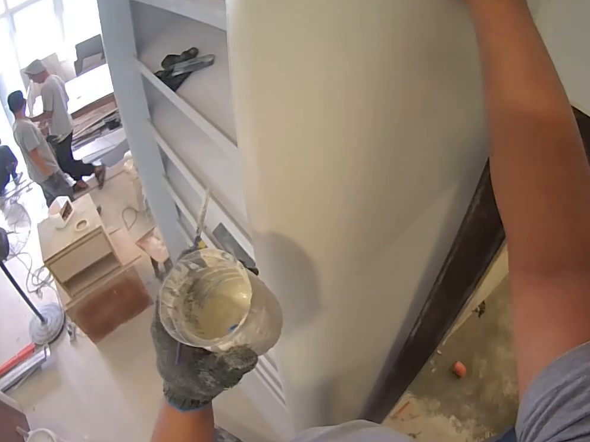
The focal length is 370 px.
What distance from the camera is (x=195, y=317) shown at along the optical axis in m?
0.327

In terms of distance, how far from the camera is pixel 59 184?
2.419 meters

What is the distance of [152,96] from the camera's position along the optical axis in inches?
47.61

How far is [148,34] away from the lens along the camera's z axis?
0.961 metres

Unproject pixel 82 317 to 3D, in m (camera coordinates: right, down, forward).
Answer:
(-1.407, 0.572, 2.021)

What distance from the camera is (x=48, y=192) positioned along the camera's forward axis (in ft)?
8.169

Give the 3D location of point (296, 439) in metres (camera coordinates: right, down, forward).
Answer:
(-0.006, 0.283, 0.417)

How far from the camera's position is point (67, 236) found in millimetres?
1795

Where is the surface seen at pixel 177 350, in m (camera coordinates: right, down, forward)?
(-0.109, 0.112, 0.302)

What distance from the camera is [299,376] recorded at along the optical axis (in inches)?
29.83

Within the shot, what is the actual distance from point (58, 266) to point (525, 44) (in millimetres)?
2159

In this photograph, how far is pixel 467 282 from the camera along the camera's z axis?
73.2cm

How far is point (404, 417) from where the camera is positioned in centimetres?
186.3
